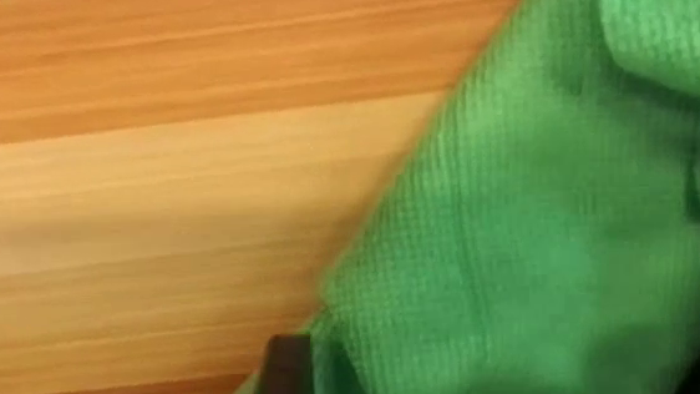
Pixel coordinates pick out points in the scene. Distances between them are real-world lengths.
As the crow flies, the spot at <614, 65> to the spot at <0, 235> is 0.138 metres.
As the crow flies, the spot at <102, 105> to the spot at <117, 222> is 0.026 metres.
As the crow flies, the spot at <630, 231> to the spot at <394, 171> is 0.053 metres.
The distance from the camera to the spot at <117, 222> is 0.208 metres.
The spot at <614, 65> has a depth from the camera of 0.181 metres.
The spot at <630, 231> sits 0.193 metres from the camera.
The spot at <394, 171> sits 0.201 metres from the camera.
